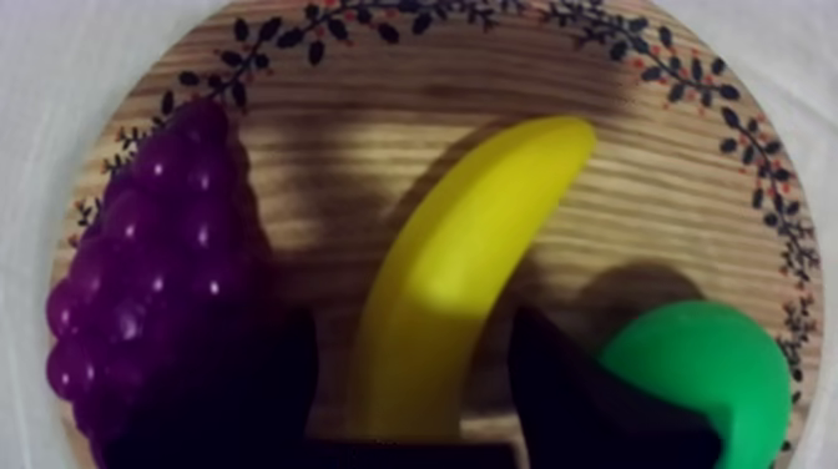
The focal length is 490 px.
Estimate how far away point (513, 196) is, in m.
0.116
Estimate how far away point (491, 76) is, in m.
0.139
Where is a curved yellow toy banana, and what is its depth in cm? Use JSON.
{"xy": [462, 275], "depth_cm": 11.4}
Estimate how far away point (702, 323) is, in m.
0.111
